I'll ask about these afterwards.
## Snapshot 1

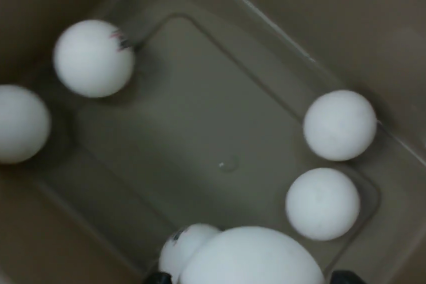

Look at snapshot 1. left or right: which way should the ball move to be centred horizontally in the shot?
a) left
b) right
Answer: a
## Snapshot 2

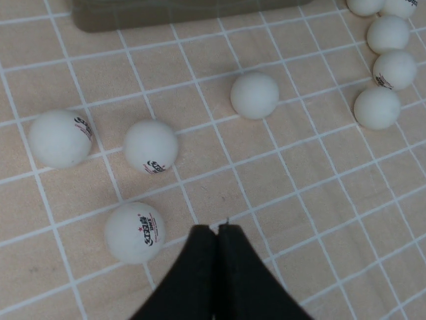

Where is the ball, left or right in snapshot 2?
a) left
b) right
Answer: a
